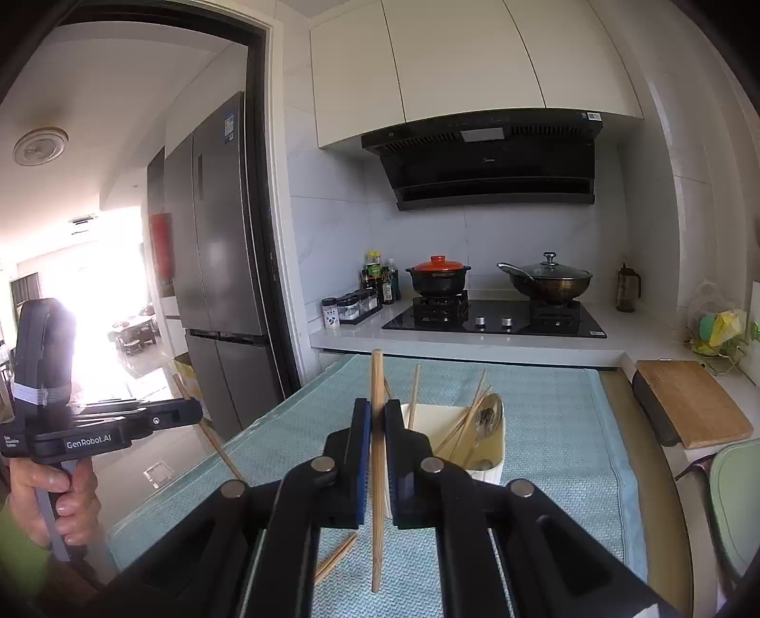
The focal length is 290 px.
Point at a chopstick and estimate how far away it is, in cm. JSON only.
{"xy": [338, 554], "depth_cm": 29.5}
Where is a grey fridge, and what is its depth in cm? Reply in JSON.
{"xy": [220, 293], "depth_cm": 116.3}
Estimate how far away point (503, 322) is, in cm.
86.1
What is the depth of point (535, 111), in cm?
63.8
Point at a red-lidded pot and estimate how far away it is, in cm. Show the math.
Location: (436, 277)
Opposite edges: (411, 276), (465, 276)
Apparent size = 465 - 411 = 54 px
True size ≈ 20.3 cm
Depth = focal length * true size / apparent size = 290 * 20.3 / 54 = 109.0 cm
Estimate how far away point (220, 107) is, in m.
0.868
